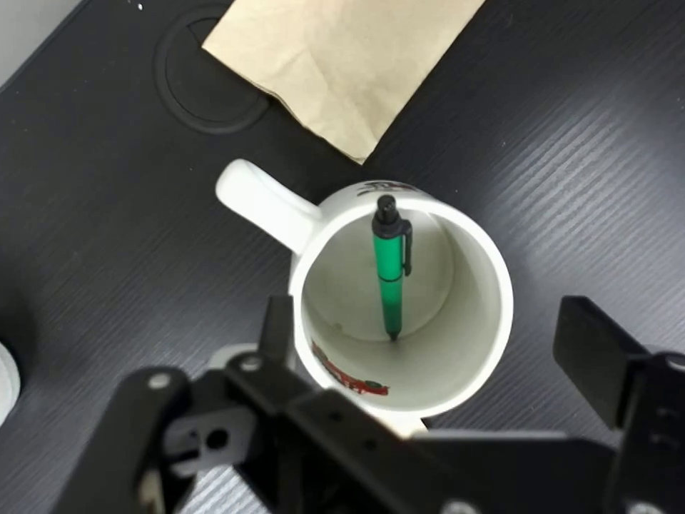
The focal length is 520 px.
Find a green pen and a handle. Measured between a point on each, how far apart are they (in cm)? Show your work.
Green pen: at (390, 227), depth ≈ 19.2 cm
Handle: at (251, 191), depth ≈ 21.1 cm
Gap in the image plane ≈ 5.6 cm
Depth gap = 21.1 - 19.2 = 1.9 cm
Total distance = sqrt(gap in the image plane^2 + depth gap^2) = sqrt(5.6^2 + 1.9^2) = 5.9 cm
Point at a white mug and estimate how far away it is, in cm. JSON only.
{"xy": [409, 377], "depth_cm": 24.4}
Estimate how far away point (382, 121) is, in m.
0.288
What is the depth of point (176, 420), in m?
0.103
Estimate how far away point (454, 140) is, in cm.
29.6
